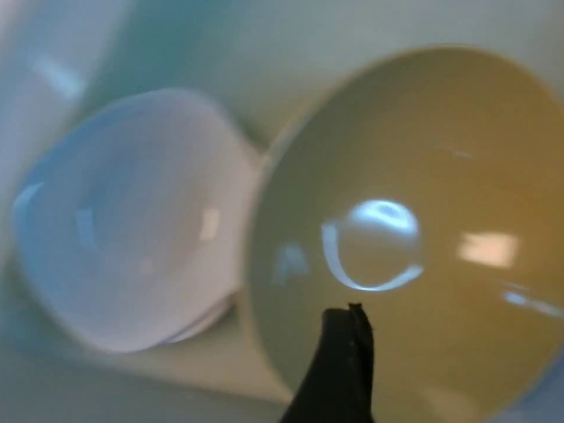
What's the depth of the small shiny white dish at column 130, row 218 in this frame? Report lengths in cm. Leave out the unit.
Answer: 33.4
Quick one: depth of pixel column 124, row 184? Report lengths in cm. Leave out the unit.
Answer: 33.4
Checking: how far is pixel column 379, row 154 from the small shiny white dish at column 130, row 218? Report lengths in cm. Leave out the unit.
Answer: 16.7
How far back is pixel column 409, row 252 relative to pixel column 324, row 148, as seen by the camera? Report lengths in cm. Leave out the unit.
Answer: 5.7
